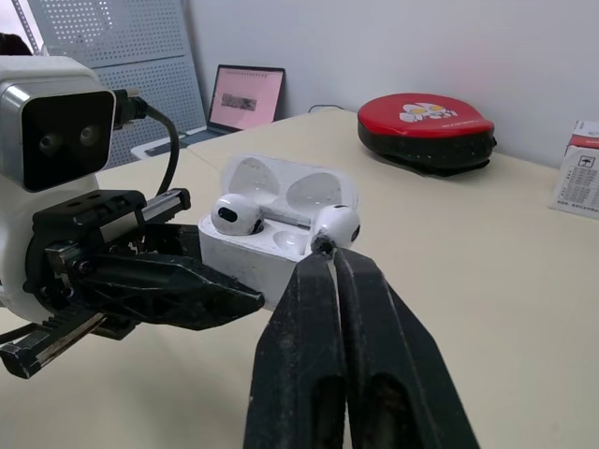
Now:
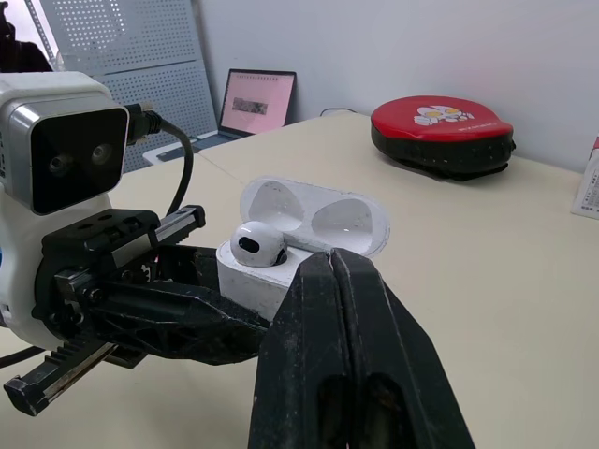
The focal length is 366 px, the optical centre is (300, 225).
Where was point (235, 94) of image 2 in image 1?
[224, 89]
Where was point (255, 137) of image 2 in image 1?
[243, 132]
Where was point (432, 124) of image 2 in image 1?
[417, 121]
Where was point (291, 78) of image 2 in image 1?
[280, 74]
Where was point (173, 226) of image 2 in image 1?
[159, 207]
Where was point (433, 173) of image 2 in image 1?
[418, 169]
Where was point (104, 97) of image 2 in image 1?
[91, 81]
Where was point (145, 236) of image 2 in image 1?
[132, 214]
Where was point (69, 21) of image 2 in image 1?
[55, 14]
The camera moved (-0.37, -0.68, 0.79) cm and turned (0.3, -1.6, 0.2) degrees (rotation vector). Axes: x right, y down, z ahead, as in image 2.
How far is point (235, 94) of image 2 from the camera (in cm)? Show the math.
Match in image 1: (224, 89)
Lens distortion: small
Without the rotation = (224, 89) rotated by (-0.3, 1.6, -0.2) degrees = (234, 92)
Disparity in y = 92 - 94 = -2 px, too small to triangulate
Depth by eye ~ 109.5 cm
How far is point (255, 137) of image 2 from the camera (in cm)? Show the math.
Match in image 1: (243, 132)
Lens distortion: small
Without the rotation = (243, 132) rotated by (-0.3, 1.6, -0.2) degrees = (253, 135)
Disparity in x = 253 - 255 = -2 px, too small to triangulate
Depth by eye ~ 76.7 cm
